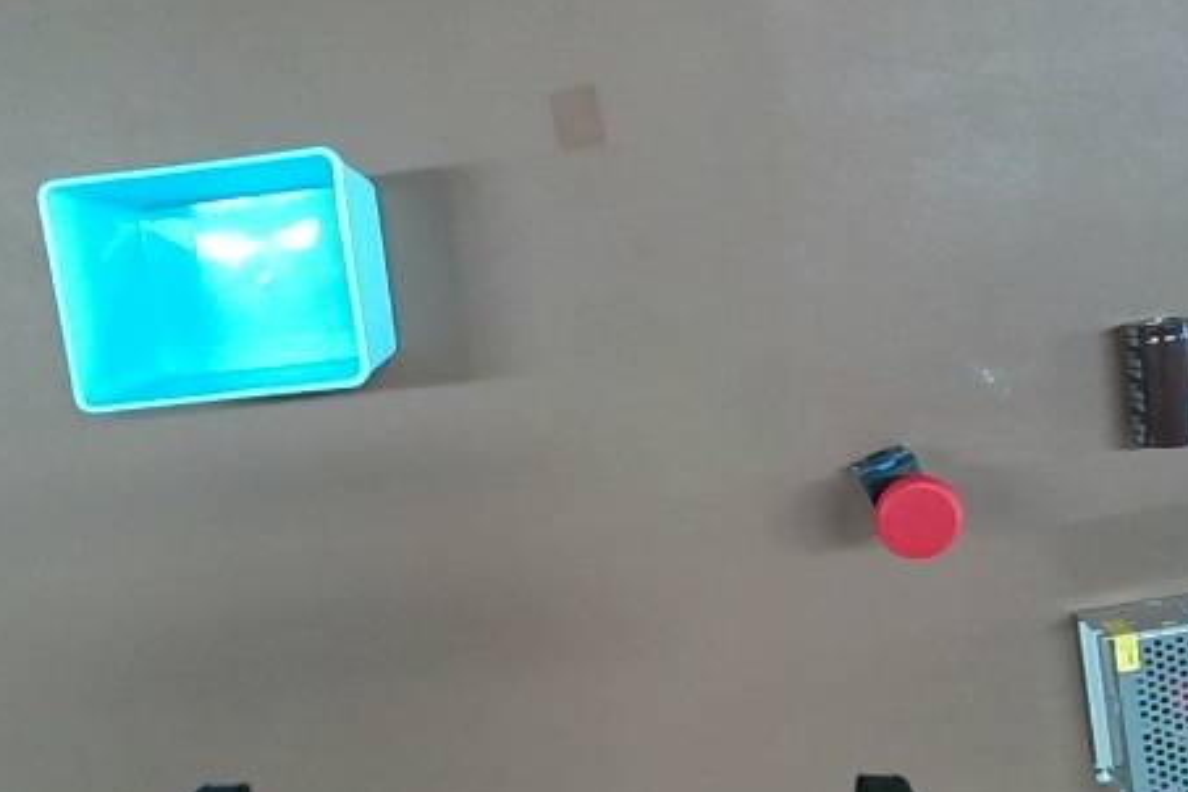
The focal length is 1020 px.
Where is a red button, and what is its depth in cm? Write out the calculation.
Pixel: (916, 515)
Edges: (877, 516), (963, 516)
Size in pixels = 963 − 877 = 86 px
Physical size ≈ 3.8 cm
Depth = focal length × physical size ÷ size in pixels = 1020 × 3.8 ÷ 86 = 45.1 cm
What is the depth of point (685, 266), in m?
0.52
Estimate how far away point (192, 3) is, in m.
0.52
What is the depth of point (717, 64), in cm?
50.2
